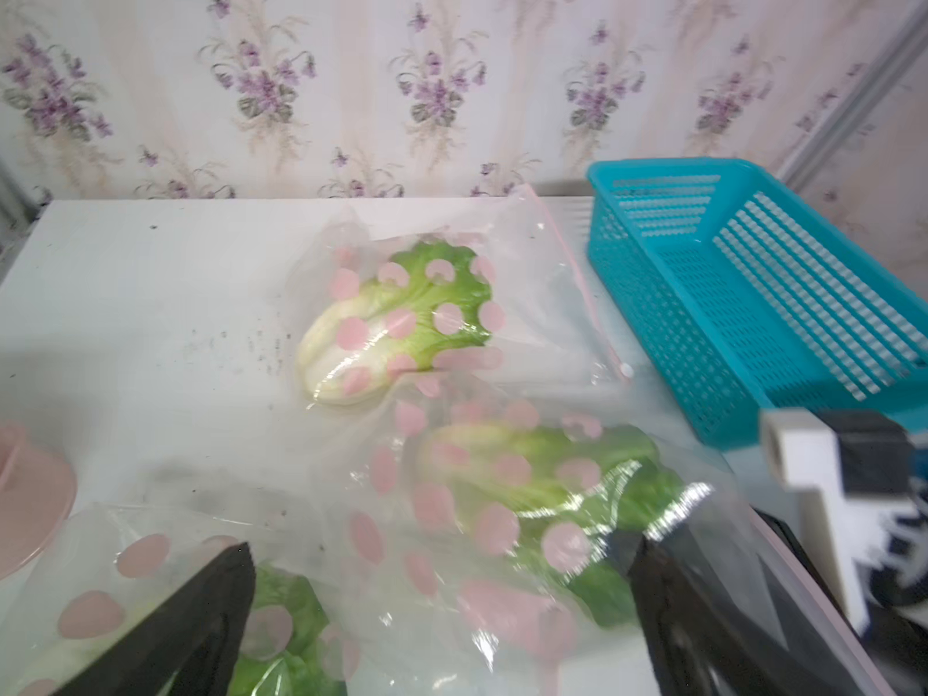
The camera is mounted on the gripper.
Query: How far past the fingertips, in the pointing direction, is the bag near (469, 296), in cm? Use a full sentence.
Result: The forward offset of the bag near (469, 296) from the gripper's fingertips along the gripper's pointing direction is 25.5 centimetres.
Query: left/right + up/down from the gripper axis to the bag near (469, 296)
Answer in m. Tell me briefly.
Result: Go 0.021 metres right and 0.031 metres down.
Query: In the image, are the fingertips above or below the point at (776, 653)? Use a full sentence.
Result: The fingertips appear above the point at (776, 653) in the image.
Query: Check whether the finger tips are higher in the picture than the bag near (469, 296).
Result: No.
